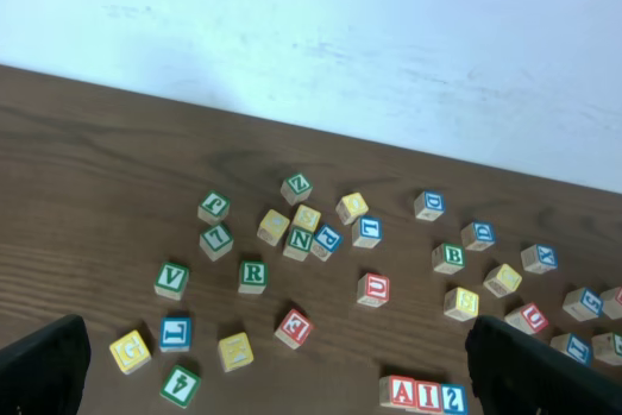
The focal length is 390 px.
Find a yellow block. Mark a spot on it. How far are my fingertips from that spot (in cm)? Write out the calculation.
Where the fingertips would meet: pixel (271, 338), depth ≈ 9.5 cm
Yellow block: pixel (237, 354), depth ≈ 40.6 cm
Ahead = object depth - fingertip depth = 40.6 - 9.5 = 31.1 cm
Right of the fingertips ≈ -3.9 cm
Down from the fingertips ≈ 12.8 cm
Straight-line distance = sqrt(ahead^2 + right^2 + down^2) = sqrt(31.1^2 + (-3.9)^2 + 12.8^2) = 33.9 cm
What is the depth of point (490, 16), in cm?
44.4
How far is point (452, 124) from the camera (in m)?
0.595
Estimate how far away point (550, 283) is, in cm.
56.5
